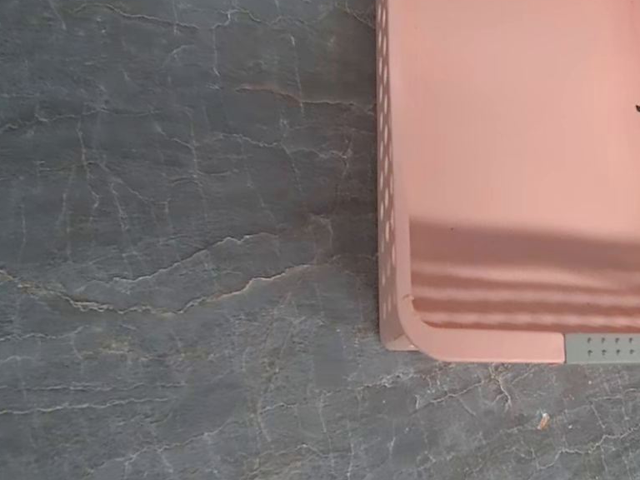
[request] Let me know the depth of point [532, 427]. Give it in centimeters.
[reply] 26.8 centimeters.
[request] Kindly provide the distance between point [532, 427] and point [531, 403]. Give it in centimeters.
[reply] 1.1 centimeters.
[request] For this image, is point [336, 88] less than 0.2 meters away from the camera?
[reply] Nope.
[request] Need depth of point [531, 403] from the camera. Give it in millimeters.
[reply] 271 millimeters.
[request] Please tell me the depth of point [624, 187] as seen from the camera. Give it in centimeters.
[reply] 31.1 centimeters.
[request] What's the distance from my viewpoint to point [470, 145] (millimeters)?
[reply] 309 millimeters.
